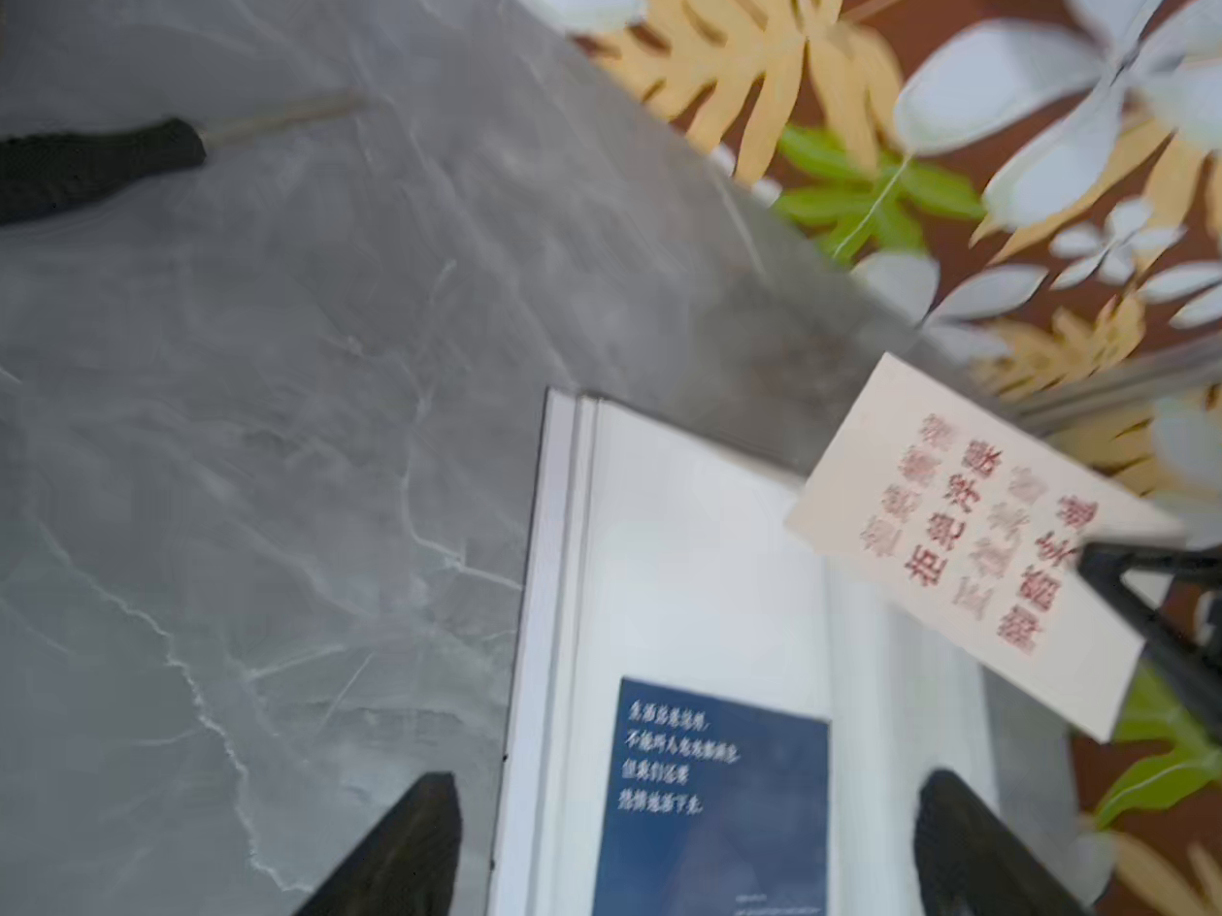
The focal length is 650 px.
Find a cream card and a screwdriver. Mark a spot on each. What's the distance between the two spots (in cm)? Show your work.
Cream card: at (944, 506), depth: about 27.8 cm
Screwdriver: at (6, 181), depth: about 18.4 cm
Offset in the image plane: about 31.6 cm
Depth offset = 27.8 - 18.4 = 9.4 cm
Distance = sqrt(offset in the image plane^2 + depth offset^2) = sqrt(31.6^2 + 9.4^2) = 33.0 cm
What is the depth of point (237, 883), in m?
0.190
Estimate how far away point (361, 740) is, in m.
0.221
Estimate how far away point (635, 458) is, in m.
0.322
